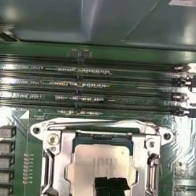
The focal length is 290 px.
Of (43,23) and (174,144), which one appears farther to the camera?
(174,144)

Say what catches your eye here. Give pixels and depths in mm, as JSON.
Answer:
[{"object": "chip", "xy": [96, 170], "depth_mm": 202}]

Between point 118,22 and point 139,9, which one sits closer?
point 139,9

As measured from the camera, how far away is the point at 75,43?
8.07 inches

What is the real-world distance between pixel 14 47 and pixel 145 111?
104 mm

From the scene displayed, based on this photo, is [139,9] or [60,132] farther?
[60,132]

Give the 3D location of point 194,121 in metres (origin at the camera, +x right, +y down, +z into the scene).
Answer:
(0.070, 0.017, 0.213)

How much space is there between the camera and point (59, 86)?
20.4 cm

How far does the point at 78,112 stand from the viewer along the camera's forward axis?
206 millimetres

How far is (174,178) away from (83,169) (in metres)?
0.068

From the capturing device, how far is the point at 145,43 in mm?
199

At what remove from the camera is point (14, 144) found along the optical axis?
0.205 m

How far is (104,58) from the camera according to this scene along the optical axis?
205mm

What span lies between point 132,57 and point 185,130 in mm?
66

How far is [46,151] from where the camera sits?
0.665ft

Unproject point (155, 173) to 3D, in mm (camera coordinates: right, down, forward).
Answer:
(41, 53, 207)

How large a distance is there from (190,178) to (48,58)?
13.5 centimetres

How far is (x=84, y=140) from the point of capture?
20.3cm
